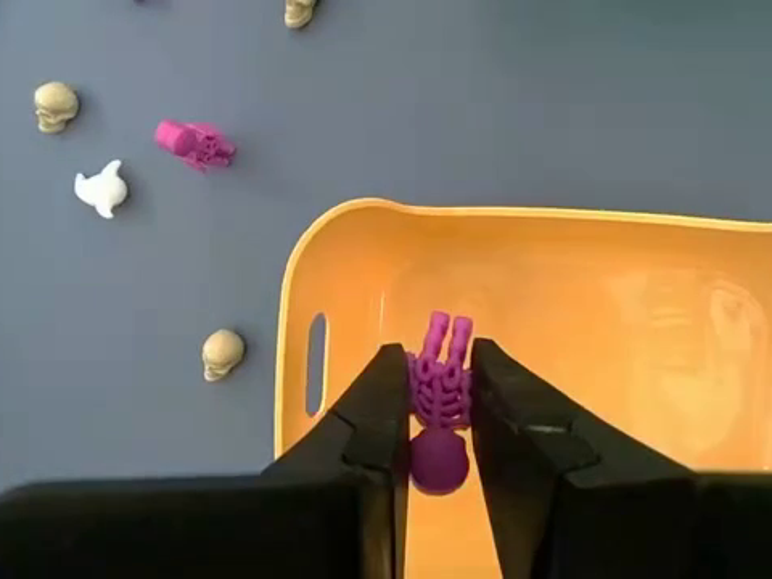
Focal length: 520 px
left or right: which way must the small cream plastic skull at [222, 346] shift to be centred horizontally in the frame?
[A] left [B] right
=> [B]
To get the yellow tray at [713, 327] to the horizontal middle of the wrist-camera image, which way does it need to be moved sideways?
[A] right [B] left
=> [B]
